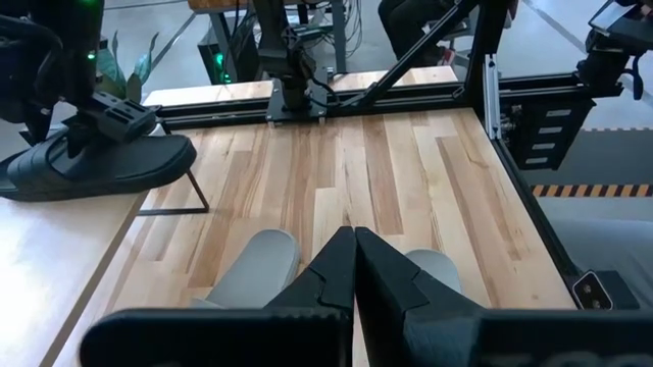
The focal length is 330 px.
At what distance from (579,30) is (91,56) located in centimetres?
351.3

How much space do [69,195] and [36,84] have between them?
0.149 m

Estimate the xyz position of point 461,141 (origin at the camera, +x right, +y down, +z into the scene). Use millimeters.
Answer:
(246, -84, 611)

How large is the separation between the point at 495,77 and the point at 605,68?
22.2cm

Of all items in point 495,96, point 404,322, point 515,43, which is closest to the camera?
point 404,322

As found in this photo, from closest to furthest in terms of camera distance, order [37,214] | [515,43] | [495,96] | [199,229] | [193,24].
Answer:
[37,214] → [199,229] → [495,96] → [515,43] → [193,24]

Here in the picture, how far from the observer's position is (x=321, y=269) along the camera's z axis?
0.073 metres

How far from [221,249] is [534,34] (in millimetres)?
3300

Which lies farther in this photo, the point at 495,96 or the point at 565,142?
the point at 565,142

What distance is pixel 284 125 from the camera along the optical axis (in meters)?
0.706

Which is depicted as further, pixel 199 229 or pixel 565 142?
pixel 565 142

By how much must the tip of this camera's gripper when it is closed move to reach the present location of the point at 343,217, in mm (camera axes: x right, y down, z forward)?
(12, 29, 405)

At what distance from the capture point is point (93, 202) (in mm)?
375

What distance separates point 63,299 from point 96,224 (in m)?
0.084

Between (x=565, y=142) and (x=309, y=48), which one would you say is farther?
(x=565, y=142)

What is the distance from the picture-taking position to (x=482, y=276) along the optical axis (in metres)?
0.423

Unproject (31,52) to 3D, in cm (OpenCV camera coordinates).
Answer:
(-23.9, -10.8, 26.3)

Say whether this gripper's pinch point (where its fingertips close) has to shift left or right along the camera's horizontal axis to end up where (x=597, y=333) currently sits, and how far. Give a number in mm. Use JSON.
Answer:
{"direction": "right", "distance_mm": 19}

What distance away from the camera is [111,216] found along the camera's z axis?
0.357 m

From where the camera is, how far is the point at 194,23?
145.69 inches

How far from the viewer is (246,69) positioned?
6.527ft

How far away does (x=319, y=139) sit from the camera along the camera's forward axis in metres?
0.659

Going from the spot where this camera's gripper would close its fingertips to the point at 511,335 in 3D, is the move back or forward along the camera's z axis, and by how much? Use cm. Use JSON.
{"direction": "back", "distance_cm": 7.5}

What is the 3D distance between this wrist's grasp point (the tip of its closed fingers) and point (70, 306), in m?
0.308

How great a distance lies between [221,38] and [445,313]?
74.82 inches

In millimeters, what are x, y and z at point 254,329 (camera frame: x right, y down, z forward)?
(-8, 15, 34)

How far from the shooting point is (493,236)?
463mm
